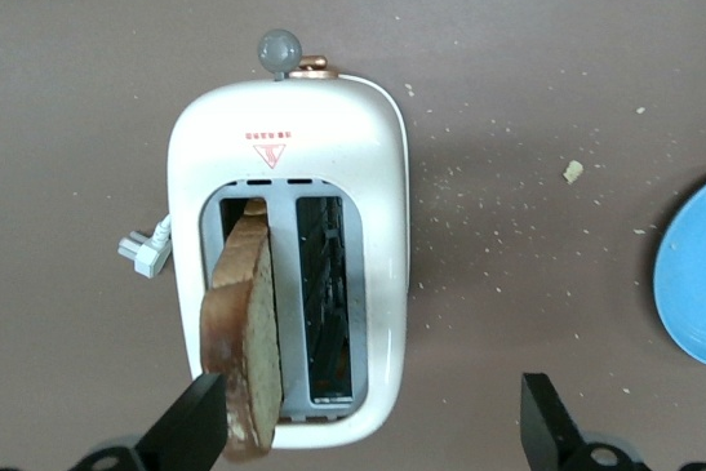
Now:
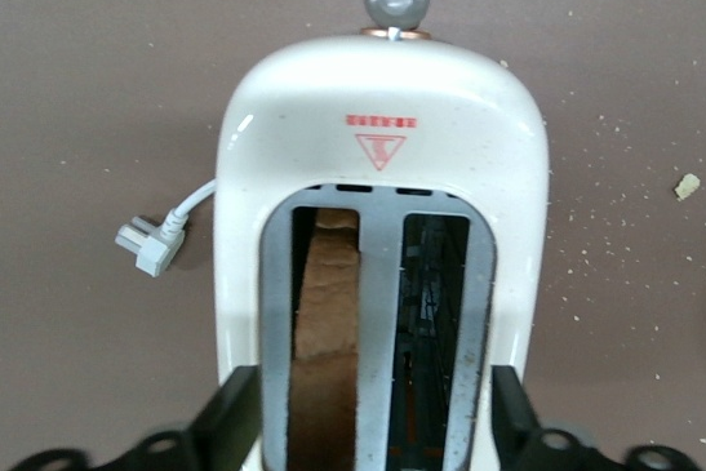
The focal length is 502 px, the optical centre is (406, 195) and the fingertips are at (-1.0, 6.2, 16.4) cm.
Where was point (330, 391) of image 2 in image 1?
[231, 302]
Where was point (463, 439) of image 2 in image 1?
[362, 362]
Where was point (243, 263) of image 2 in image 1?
[189, 242]
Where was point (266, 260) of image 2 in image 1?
[205, 237]
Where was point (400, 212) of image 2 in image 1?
[293, 196]
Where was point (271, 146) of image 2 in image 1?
[199, 158]
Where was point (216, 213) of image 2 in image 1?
[169, 209]
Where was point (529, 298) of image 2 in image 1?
[391, 251]
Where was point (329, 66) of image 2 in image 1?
[232, 102]
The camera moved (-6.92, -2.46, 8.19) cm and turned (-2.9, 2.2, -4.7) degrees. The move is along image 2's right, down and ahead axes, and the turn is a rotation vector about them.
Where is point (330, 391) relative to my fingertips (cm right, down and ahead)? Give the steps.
In image 1: (231, 302)
Lens distortion: small
Without the rotation = (231, 302) rotated by (2.9, -2.2, 4.7) degrees = (204, 262)
Shift in y = 262 − 391 = -129 px
Pixels from centre = 262 − 195 = 67 px
Depth = (focal length × move down − pixels from centre × move ahead) / shift = (502 × (-2.46) − 67 × 8.19) / (-129) = (-1234.92 − 548.73) / (-129) = -1783.65 / (-129) = 13.8 cm
Right of the camera = (x − centre x) × depth / focal length = (330 − 406) × 13.8 / 502 = -2.1 cm
Down from the camera = (y − centre y) × depth / focal length = (391 − 195) × 13.8 / 502 = 5.4 cm
From the fingertips = (right, down, depth) − fingertips = (-2.1, 5.4, 13.8) − (-1.0, 6.2, 16.4) = (-1.1, -0.8, -2.6) cm
Would the fingertips close on that exact spot? maybe
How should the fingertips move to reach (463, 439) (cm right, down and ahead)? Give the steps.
In image 1: (362, 362)
Lens distortion: small
Without the rotation = (362, 362) rotated by (2.9, -2.2, 4.7) degrees = (331, 330)
Shift in x = 331 − 463 = -132 px
Pixels from centre = 331 − 406 = -75 px
Depth = (focal length × move right − pixels from centre × move ahead) / shift = (502 × (-6.92) − (-75) × 8.19) / (-132) = (-3473.84 − (-614.25)) / (-132) = -2859.59 / (-132) = 21.7 cm
Right of the camera = (x − centre x) × depth / focal length = (463 − 406) × 21.7 / 502 = 2.5 cm
Down from the camera = (y − centre y) × depth / focal length = (439 − 195) × 21.7 / 502 = 10.5 cm
From the fingertips = (right, down, depth) − fingertips = (2.5, 10.5, 21.7) − (-1.0, 6.2, 16.4) = (3.5, 4.3, 5.3) cm
Would the fingertips close on that exact spot? no
